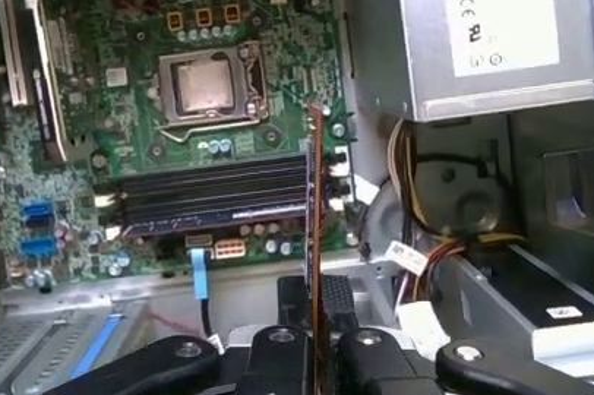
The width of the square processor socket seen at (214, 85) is 7 cm.
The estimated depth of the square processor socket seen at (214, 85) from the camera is 37 cm.
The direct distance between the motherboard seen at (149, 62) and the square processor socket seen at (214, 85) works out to 5 cm.
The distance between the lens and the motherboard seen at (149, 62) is 38 cm.
